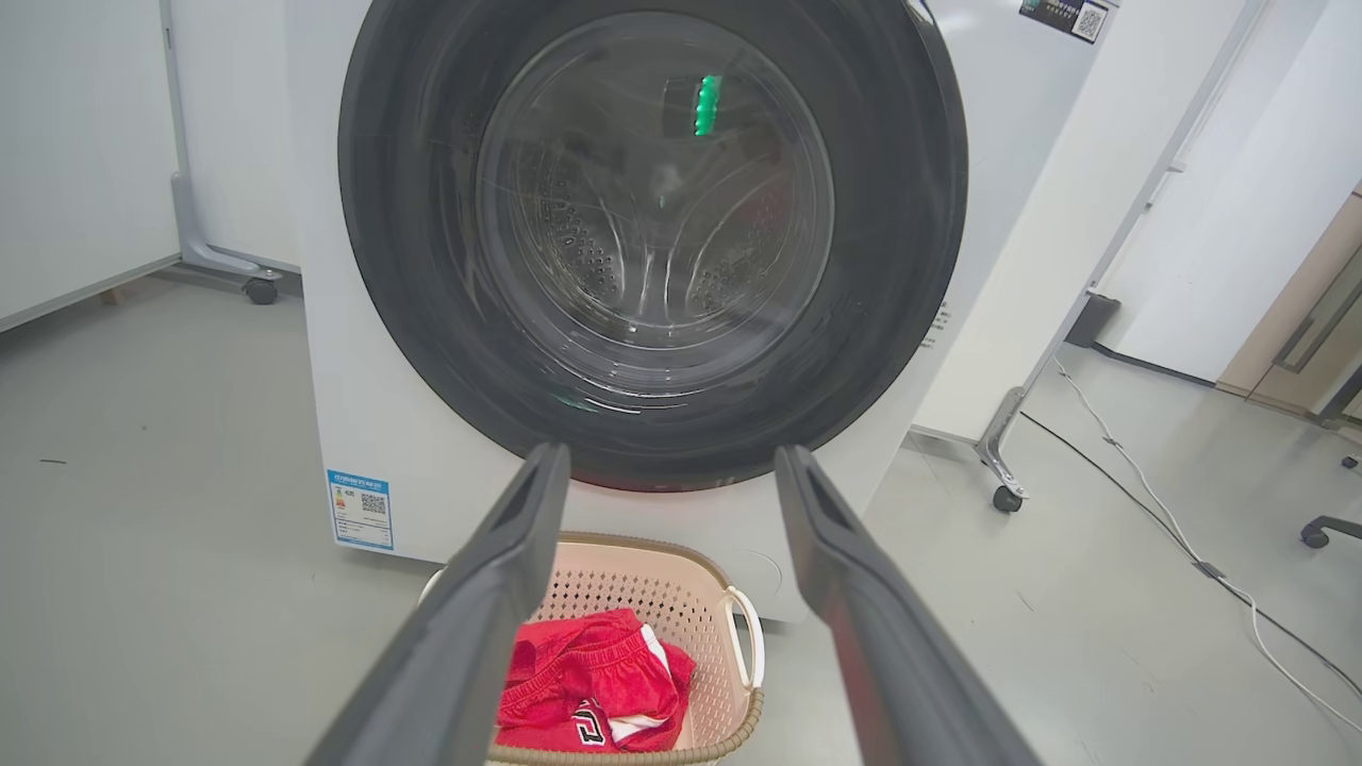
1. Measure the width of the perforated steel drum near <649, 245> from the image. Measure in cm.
29.4 centimeters
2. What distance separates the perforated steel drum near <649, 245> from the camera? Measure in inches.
18.3 inches
